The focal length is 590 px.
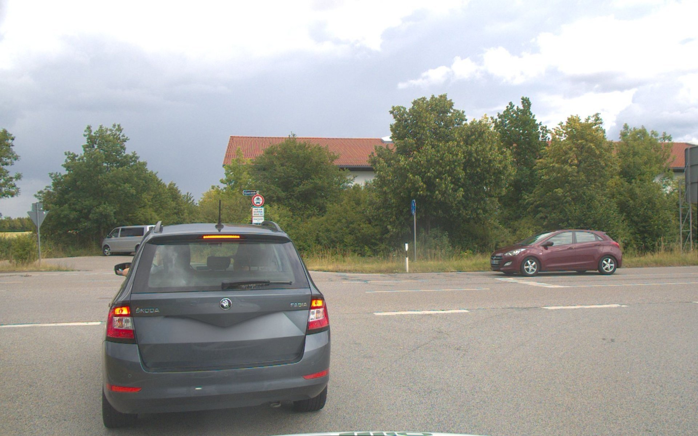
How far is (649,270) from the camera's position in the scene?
20.1 meters

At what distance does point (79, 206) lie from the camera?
135ft

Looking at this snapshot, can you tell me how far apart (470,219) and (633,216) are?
28.9 ft

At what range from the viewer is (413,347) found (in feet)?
23.3

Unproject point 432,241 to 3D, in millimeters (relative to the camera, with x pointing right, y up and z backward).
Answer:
(3856, -1300, -29140)

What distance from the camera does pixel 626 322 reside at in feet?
28.1

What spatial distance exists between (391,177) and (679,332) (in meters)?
21.7

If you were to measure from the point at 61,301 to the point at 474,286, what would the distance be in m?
9.55

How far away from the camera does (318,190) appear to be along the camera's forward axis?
3672cm

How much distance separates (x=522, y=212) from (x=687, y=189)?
11.0m

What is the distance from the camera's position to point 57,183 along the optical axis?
42.1m

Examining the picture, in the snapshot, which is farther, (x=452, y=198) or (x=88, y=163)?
(x=88, y=163)

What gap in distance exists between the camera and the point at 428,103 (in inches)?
1213

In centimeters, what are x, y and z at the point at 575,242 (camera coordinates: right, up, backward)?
(750, -90, -1993)

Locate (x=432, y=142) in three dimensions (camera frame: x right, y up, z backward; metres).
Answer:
(4.08, 3.61, -30.95)

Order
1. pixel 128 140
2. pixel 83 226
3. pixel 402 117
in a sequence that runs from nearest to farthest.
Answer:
pixel 402 117 < pixel 83 226 < pixel 128 140

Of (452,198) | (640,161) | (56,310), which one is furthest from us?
(640,161)

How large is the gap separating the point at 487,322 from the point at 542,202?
1164 inches

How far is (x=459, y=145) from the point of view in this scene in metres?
29.3

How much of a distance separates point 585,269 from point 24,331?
628 inches

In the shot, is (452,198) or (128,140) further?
(128,140)

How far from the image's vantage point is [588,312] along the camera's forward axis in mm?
9546
